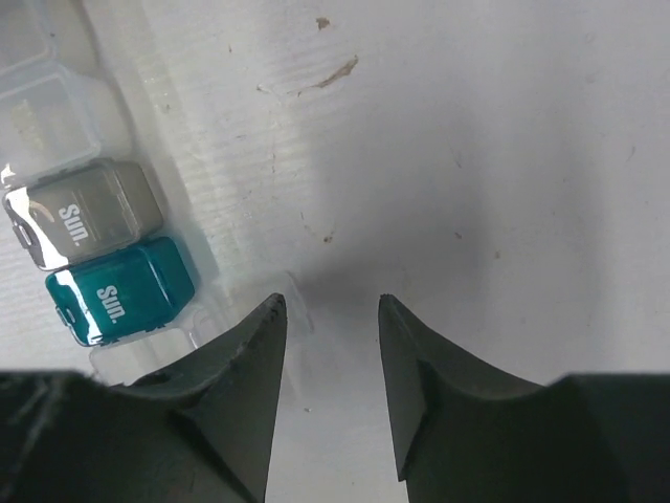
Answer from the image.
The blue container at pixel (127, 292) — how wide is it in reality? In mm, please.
27 mm
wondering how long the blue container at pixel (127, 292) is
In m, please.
0.044 m
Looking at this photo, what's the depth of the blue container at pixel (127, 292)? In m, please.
0.133 m
